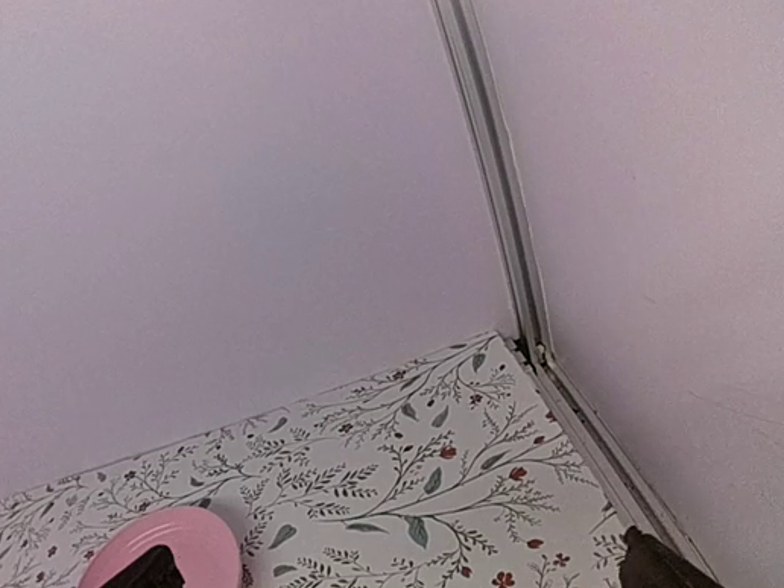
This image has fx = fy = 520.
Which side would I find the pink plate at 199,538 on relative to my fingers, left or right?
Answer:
Left.
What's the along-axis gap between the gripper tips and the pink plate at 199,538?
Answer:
Approximately 248 millimetres.
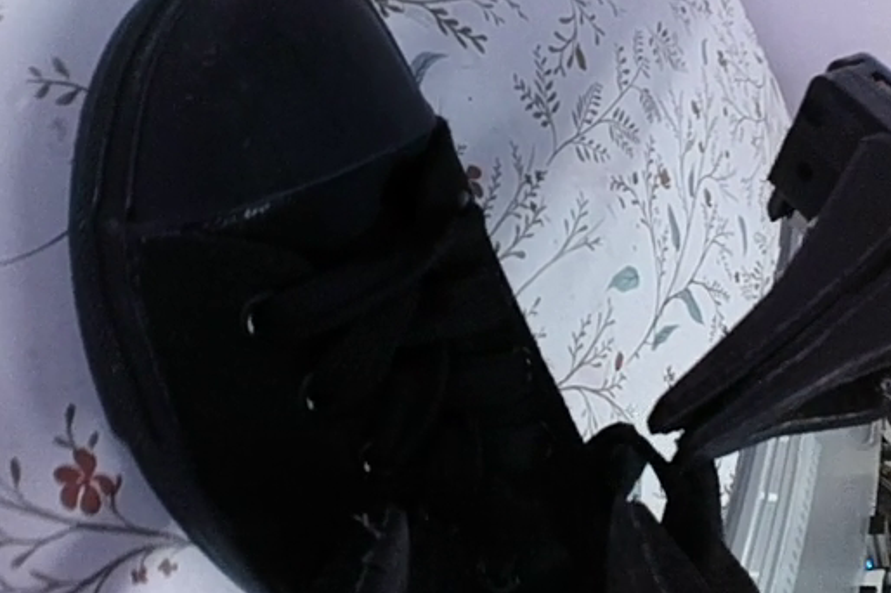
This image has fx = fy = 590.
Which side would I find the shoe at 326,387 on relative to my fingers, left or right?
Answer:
Left.
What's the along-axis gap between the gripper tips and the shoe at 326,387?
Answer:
Approximately 10 millimetres.
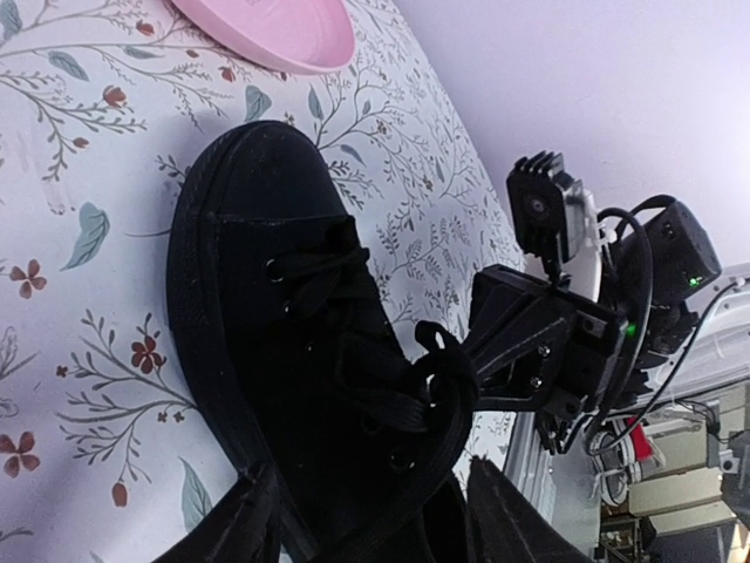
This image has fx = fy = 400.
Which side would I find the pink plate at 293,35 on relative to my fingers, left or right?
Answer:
Left.
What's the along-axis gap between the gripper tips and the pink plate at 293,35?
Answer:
Approximately 246 millimetres.
